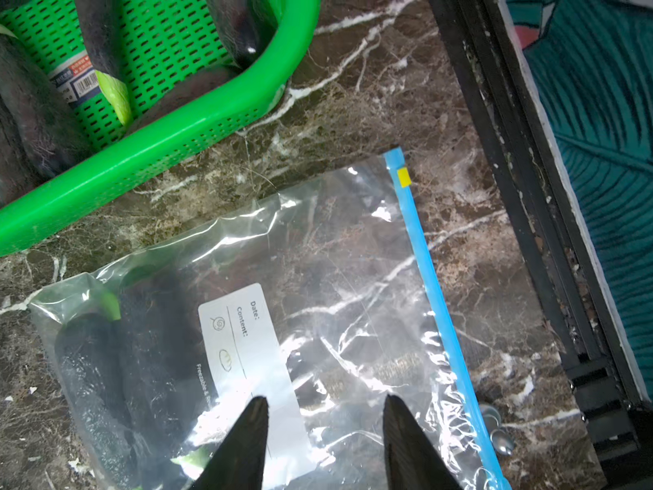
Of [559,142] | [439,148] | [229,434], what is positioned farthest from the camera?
[559,142]

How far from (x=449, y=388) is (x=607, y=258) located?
0.184 meters

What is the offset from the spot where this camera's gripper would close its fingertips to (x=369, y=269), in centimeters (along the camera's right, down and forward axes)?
(3.8, -3.3, 14.2)

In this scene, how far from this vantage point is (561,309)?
0.232m

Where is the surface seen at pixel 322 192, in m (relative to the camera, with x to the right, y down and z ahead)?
(-0.003, -0.041, 0.236)

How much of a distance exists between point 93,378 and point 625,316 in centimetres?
46.2

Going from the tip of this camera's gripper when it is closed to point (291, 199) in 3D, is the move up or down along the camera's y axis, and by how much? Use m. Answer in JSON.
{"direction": "up", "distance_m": 0.089}

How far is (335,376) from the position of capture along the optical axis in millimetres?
237

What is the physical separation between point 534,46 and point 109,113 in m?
0.375

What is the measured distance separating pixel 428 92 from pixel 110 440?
36.4 cm

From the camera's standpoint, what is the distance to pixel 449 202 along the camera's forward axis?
0.233m

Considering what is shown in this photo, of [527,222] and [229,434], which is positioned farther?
[527,222]

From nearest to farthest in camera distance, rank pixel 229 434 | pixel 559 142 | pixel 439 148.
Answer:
1. pixel 229 434
2. pixel 439 148
3. pixel 559 142

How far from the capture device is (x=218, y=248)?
24.3cm

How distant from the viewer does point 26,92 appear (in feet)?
0.677

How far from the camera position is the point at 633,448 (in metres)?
0.236

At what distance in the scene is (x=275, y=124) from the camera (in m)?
0.237

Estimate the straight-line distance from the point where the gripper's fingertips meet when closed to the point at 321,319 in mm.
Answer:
144

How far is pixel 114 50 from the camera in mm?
219

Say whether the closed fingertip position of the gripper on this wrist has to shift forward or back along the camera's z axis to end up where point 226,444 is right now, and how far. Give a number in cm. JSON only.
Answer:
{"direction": "back", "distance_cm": 2.5}

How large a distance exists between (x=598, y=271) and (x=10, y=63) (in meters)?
0.518

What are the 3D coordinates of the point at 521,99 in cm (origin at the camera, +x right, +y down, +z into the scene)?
(17.0, -11.8, 24.5)

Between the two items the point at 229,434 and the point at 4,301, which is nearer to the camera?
the point at 229,434

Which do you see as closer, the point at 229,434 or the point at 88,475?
the point at 229,434

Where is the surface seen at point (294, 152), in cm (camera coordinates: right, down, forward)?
(-2.7, -7.3, 23.7)

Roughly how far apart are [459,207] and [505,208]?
0.038 meters

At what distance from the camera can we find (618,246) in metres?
0.245
